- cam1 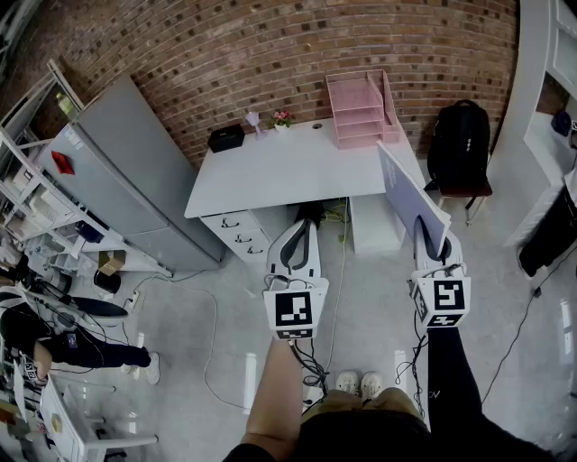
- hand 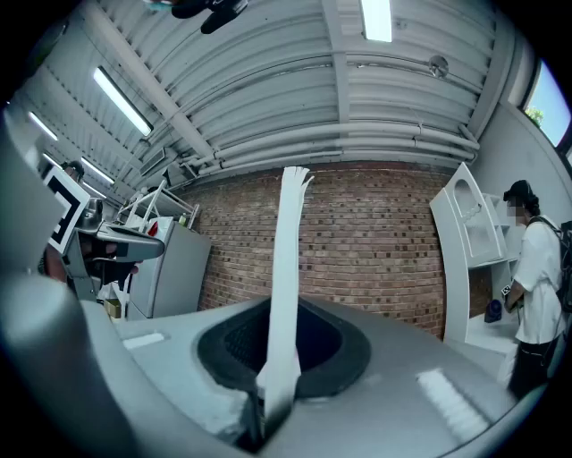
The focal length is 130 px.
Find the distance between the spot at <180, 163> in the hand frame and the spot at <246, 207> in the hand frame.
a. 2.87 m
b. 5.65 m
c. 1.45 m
c.
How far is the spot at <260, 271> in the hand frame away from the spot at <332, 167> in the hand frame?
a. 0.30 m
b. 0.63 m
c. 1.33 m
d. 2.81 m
c.
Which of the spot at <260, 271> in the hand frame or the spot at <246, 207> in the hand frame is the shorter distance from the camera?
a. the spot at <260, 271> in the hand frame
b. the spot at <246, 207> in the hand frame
a.
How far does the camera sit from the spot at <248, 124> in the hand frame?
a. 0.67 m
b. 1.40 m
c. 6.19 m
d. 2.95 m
b.
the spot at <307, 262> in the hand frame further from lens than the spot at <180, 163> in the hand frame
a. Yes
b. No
b.
